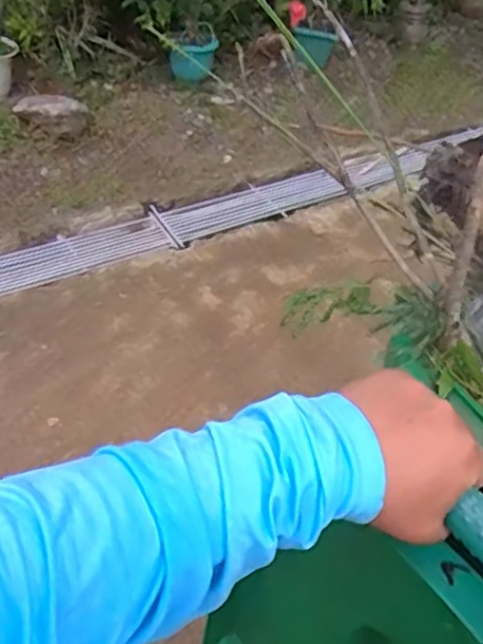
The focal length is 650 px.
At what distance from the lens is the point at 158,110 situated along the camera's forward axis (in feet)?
9.15

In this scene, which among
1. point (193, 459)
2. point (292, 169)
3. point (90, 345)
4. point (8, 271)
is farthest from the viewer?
point (292, 169)

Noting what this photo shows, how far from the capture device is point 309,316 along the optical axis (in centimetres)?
55.2

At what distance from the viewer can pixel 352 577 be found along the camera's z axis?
678 millimetres

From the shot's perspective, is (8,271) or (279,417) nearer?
(279,417)

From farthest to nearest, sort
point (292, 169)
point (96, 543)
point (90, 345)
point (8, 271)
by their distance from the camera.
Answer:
point (292, 169) > point (8, 271) > point (90, 345) > point (96, 543)

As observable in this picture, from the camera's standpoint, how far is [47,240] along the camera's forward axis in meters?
2.19

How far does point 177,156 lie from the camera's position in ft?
8.70

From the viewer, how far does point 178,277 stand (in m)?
2.12

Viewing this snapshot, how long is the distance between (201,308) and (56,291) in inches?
17.47

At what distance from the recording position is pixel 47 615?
29.7cm

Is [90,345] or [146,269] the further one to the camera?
[146,269]

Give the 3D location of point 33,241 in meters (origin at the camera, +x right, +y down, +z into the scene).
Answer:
(-0.692, -0.270, 2.159)

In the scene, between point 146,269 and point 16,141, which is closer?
point 146,269

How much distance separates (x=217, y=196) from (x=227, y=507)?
222.7 centimetres

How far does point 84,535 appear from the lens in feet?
1.00

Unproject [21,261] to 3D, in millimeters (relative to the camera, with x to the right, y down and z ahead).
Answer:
(-717, -200, 2118)

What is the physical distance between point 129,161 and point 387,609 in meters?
2.22

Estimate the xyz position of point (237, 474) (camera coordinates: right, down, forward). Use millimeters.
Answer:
(-2, 77, 344)

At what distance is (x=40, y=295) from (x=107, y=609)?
175.8 centimetres

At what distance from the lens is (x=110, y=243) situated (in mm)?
2254

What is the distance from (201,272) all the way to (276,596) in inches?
58.80

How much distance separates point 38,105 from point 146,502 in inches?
97.09
